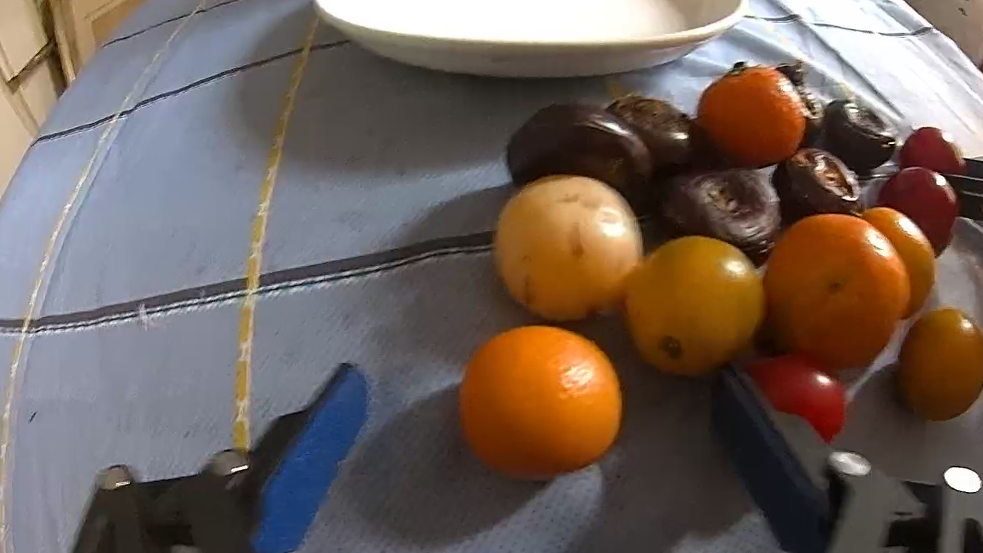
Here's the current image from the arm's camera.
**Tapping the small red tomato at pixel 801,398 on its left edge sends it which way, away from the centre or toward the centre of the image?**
away from the centre

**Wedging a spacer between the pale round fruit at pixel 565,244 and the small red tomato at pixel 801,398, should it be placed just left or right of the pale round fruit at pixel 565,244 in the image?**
right

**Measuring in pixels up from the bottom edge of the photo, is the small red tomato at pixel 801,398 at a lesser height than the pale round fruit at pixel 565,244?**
yes

